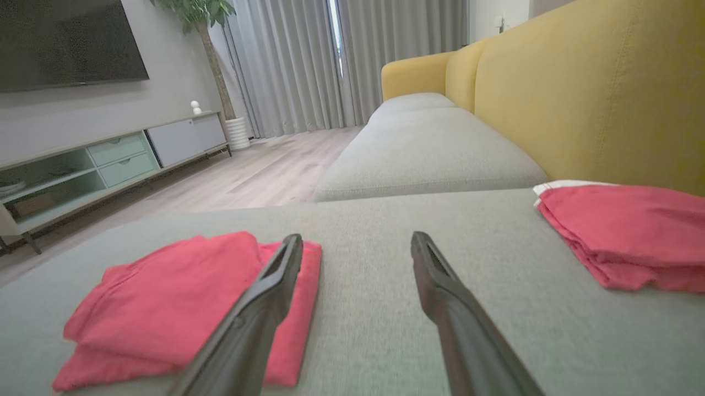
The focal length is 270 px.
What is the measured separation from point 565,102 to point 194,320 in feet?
2.386

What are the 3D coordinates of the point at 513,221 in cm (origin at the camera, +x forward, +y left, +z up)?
(32.3, -19.1, -0.3)

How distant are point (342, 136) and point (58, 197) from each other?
237.0cm

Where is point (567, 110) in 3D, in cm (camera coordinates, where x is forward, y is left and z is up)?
(53.5, -43.4, 22.1)

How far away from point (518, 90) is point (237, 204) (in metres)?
1.459

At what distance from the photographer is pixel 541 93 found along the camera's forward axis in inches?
25.37

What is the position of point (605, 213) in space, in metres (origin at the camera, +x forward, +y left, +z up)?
(0.261, -0.250, 0.006)

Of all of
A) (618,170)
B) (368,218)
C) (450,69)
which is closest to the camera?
(368,218)

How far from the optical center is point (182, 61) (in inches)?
107.75

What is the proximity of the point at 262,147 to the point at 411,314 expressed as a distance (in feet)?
10.792

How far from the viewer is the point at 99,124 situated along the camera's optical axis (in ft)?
6.417

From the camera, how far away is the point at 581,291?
0.217 m

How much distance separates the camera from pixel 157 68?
8.051 feet

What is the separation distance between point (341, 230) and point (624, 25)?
21.85 inches

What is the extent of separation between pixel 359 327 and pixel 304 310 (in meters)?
0.047

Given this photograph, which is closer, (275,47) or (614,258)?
(614,258)

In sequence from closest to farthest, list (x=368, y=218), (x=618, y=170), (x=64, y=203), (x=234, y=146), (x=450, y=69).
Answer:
(x=368, y=218) < (x=618, y=170) < (x=64, y=203) < (x=450, y=69) < (x=234, y=146)

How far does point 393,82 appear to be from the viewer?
253.0 centimetres

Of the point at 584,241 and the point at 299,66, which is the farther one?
the point at 299,66

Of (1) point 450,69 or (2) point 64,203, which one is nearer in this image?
(2) point 64,203

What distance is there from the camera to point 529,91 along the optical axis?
714 mm

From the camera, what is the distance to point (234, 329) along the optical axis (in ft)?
0.218

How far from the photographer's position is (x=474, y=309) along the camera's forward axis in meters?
0.072
